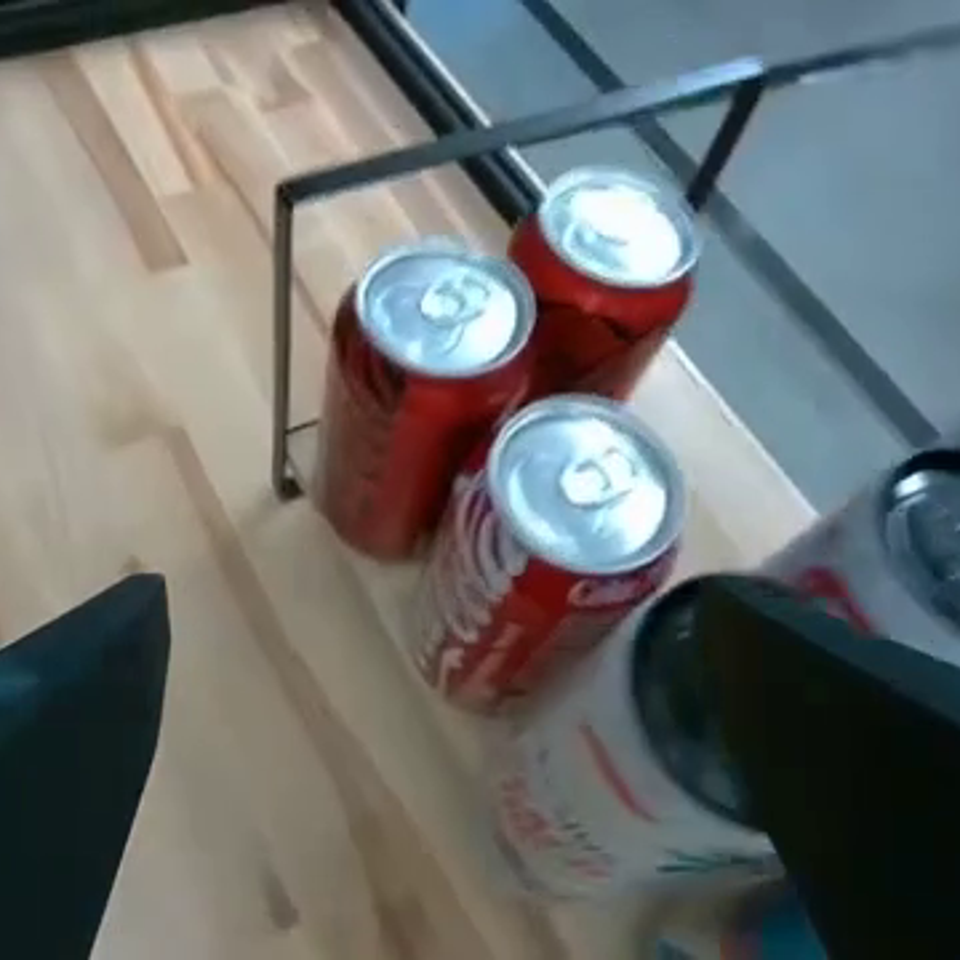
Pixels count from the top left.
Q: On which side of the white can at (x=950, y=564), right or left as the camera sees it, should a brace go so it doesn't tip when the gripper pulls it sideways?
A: left
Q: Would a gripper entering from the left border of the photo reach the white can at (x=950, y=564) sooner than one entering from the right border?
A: no
